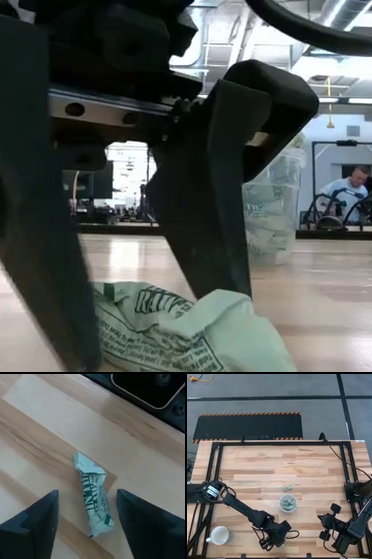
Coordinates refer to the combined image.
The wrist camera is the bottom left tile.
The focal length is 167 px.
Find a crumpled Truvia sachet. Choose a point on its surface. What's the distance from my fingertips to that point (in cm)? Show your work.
Where the fingertips would meet: pixel (89, 497), depth ≈ 11.0 cm
Crumpled Truvia sachet: pixel (94, 501), depth ≈ 9.6 cm
Forward = object depth − fingertip depth = 9.6 − 11.0 = -1.4 cm
Right of the fingertips ≈ 0.2 cm
Down from the fingertips ≈ 0.0 cm
Straight-line distance = √(forward² + right² + down²) = √((-1.4)² + 0.2² + 0.0²) = 1.4 cm
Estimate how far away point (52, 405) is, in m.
0.130
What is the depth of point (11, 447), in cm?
12.4
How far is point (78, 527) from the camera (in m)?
0.108
